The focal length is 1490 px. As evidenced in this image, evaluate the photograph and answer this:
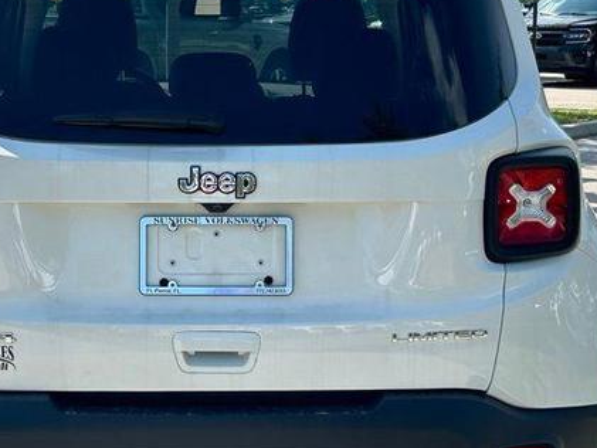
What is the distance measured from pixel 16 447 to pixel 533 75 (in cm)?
153

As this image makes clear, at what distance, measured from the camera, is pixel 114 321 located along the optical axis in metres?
3.38

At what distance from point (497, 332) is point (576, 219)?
1.18 feet

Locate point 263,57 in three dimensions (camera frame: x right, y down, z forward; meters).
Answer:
(-0.09, -0.40, 3.57)

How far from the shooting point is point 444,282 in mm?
3477

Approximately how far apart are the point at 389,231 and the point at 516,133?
1.26 feet

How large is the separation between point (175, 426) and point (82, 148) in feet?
2.19

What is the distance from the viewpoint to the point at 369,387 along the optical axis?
3433 millimetres

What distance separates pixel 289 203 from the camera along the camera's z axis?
3397 mm

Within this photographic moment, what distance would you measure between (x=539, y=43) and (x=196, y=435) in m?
27.1

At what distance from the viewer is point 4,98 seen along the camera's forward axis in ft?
11.4

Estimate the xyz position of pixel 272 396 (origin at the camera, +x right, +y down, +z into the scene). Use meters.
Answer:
(-0.06, 0.40, 3.44)

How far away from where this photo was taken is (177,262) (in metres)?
3.41

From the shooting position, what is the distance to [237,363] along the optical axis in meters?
3.41

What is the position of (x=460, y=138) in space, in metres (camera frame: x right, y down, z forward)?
(0.37, -0.20, 3.49)

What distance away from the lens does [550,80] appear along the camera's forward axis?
3291 cm

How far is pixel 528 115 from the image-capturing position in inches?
140

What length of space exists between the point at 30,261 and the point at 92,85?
1.46ft
